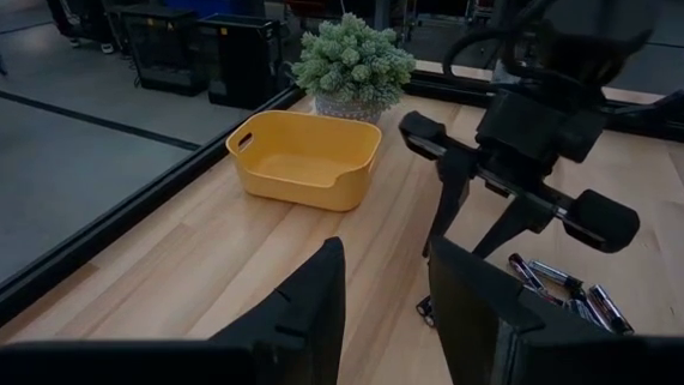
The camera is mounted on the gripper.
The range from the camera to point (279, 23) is 238.6 cm.
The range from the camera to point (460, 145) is 31.1 cm.
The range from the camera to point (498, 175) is 29.5 cm.
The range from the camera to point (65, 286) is 32.6 cm.
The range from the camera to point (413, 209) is 41.1 cm.
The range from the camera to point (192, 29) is 250.5 cm.
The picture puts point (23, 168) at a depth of 198.4 cm.
